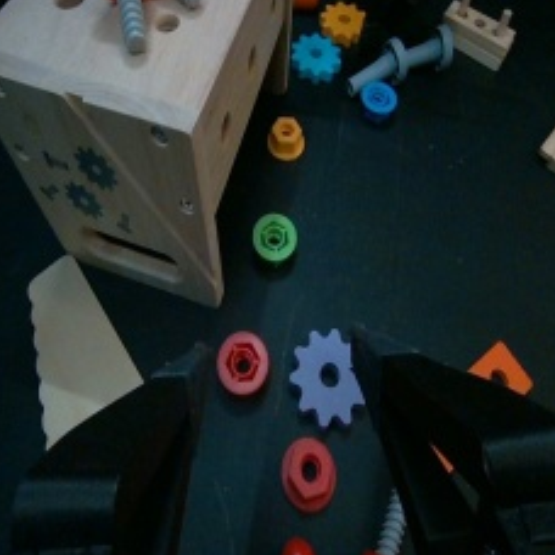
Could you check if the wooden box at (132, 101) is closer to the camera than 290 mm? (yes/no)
yes

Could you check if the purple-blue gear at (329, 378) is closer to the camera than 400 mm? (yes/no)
yes

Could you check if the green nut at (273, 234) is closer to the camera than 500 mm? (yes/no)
yes

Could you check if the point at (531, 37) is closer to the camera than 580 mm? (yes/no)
yes

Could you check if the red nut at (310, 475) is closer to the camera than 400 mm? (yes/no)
yes

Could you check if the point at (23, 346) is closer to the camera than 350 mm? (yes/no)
yes

